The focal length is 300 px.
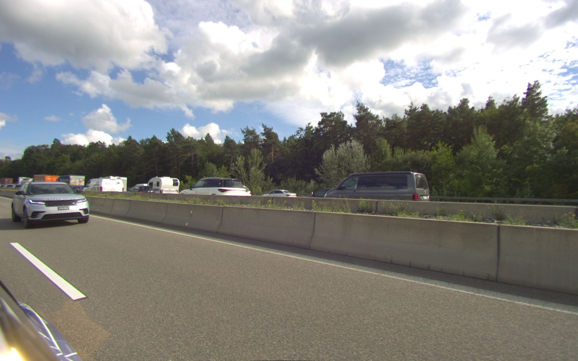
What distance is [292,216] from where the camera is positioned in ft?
24.2

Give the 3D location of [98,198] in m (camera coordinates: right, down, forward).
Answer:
(-10.91, 1.07, 17.67)

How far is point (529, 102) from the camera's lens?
45.6 meters

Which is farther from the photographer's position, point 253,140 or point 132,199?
point 253,140

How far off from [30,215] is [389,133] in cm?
5675

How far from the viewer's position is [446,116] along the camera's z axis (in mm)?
54245

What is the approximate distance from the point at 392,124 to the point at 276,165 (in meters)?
26.6

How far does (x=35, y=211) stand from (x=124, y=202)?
328cm

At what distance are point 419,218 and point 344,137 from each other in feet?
189

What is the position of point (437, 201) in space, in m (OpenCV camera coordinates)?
(3.28, 0.46, 6.45)

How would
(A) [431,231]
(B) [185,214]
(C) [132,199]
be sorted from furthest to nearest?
(C) [132,199] > (B) [185,214] > (A) [431,231]

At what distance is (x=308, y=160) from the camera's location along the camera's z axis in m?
66.9

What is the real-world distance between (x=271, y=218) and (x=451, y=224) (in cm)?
421

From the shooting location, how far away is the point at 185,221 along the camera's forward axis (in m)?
10.4

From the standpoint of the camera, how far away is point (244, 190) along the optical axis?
551 inches

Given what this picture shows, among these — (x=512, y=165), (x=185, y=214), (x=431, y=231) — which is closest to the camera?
(x=431, y=231)

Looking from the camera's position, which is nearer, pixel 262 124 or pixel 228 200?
pixel 228 200

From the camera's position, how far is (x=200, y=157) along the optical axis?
3146 inches

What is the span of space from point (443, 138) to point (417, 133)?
438cm

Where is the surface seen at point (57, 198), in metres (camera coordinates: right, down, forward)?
(-9.89, 0.79, 13.08)

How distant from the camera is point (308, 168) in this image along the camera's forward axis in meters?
65.0

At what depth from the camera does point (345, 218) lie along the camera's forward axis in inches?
251

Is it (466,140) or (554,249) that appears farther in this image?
(466,140)
